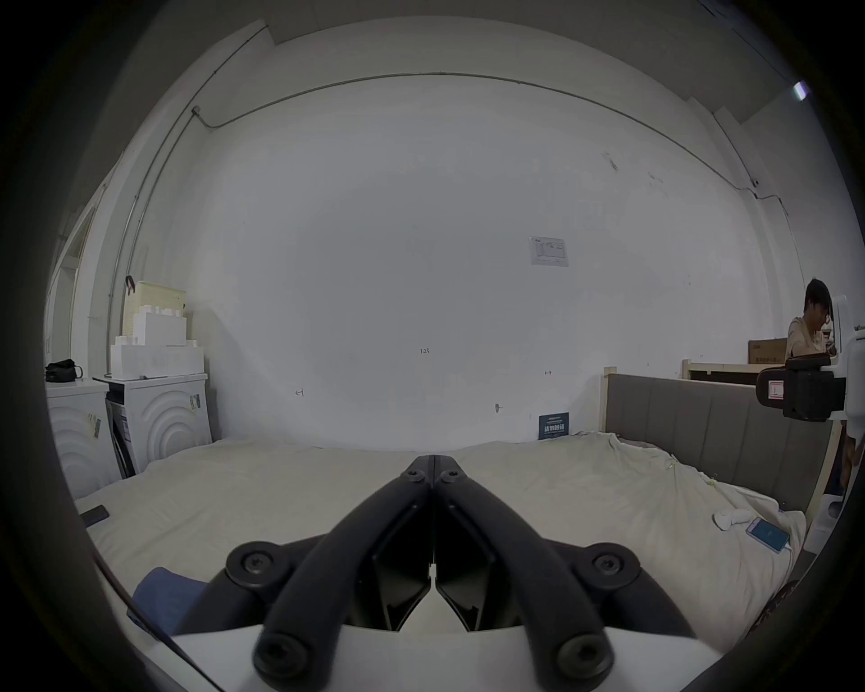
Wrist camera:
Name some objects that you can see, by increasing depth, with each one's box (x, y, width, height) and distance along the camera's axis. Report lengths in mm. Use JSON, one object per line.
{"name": "dark blue sign", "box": [538, 413, 31, 27], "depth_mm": 1190}
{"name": "white paper notice", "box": [529, 237, 39, 30], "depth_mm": 1223}

